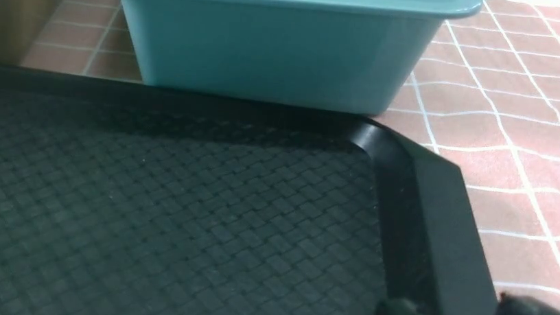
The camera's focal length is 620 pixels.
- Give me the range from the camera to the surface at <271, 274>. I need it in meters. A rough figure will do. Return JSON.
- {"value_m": 0.30}
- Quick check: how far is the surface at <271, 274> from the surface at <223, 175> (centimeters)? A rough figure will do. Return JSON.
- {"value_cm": 8}
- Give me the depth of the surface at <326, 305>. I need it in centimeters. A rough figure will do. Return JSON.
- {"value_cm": 29}
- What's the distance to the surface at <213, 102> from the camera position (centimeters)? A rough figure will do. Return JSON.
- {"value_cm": 40}
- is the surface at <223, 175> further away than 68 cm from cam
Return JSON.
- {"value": false}
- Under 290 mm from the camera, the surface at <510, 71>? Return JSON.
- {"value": false}
